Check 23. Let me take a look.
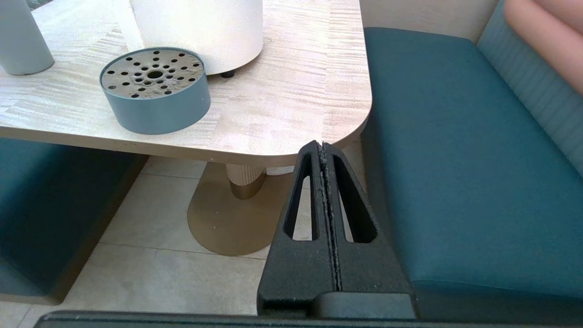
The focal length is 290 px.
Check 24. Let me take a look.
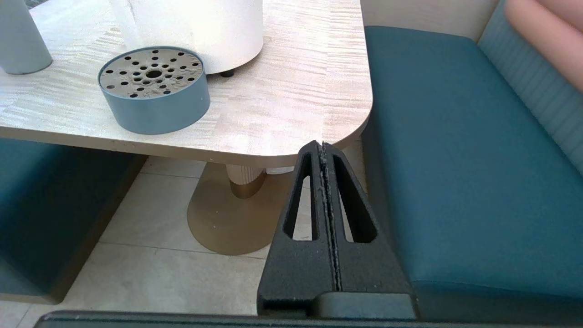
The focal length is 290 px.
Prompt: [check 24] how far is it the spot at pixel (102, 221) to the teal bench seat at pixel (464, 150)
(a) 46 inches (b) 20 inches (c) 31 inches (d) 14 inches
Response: a

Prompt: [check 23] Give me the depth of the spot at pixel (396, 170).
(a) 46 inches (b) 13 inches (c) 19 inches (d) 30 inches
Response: d

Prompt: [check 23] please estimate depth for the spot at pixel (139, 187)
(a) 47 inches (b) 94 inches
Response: a

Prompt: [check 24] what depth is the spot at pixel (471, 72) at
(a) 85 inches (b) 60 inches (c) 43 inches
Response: c

